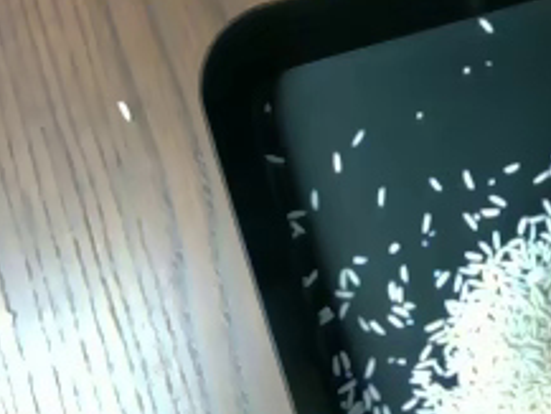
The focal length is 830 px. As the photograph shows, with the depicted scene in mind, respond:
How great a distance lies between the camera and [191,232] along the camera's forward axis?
0.28m

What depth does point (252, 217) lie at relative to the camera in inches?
10.66

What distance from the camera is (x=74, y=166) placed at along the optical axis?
0.29 m

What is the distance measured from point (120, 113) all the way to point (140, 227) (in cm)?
3.8

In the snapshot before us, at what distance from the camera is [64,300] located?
0.947 ft

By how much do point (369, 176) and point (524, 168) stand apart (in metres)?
0.05

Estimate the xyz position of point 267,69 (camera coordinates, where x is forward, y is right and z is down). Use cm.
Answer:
(27.6, -0.2, -4.5)

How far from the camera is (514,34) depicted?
10.82 inches

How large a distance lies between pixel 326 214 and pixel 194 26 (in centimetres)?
7.7

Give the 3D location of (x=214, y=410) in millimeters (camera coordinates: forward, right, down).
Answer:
(281, -18, 65)

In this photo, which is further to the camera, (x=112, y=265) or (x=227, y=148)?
(x=112, y=265)

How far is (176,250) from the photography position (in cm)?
28.6

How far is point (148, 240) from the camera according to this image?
0.29m

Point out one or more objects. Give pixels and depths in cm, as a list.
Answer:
- black tray (242,77): 26.9 cm

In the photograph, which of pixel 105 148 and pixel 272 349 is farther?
pixel 105 148

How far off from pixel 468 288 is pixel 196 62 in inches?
4.66

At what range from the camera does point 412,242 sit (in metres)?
0.28
